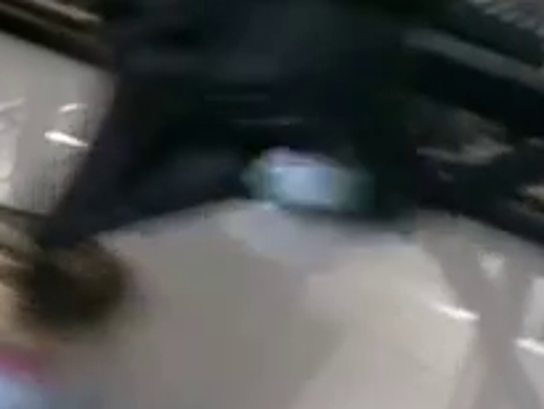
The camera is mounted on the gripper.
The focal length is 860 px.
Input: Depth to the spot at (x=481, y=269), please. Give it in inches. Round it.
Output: 21 inches
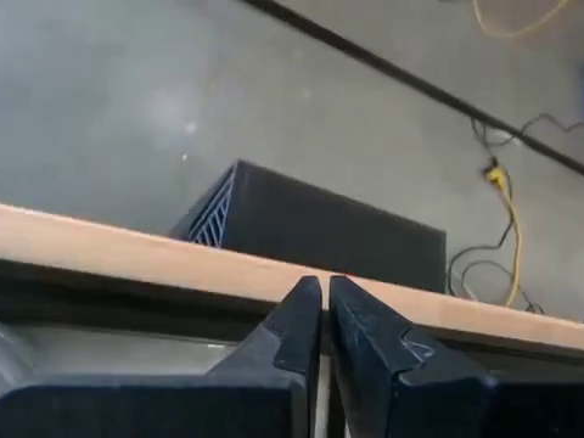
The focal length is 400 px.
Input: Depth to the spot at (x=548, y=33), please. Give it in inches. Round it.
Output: 87 inches
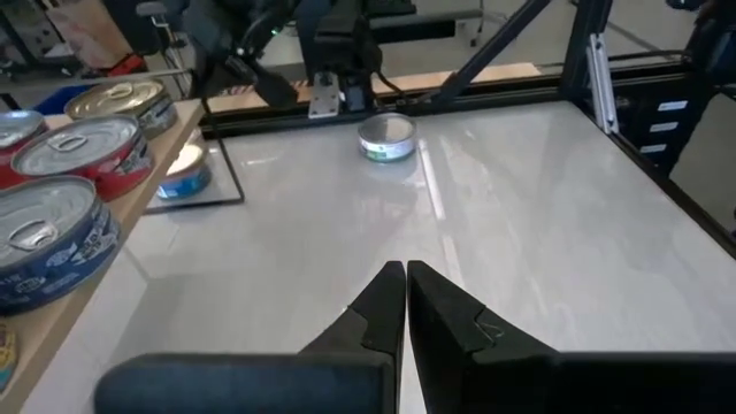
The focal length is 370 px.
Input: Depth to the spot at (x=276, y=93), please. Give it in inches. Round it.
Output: 17 inches
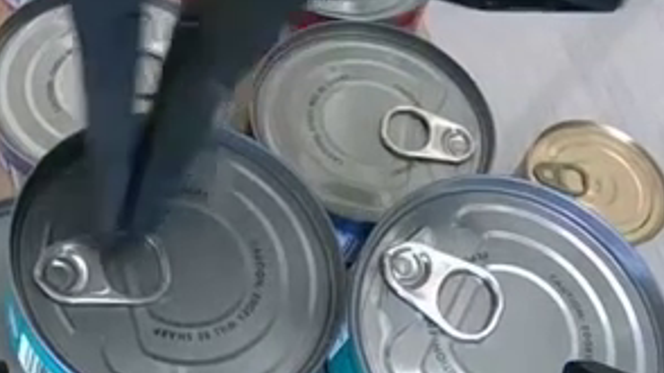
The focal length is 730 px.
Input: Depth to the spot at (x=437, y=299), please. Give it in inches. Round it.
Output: 7 inches
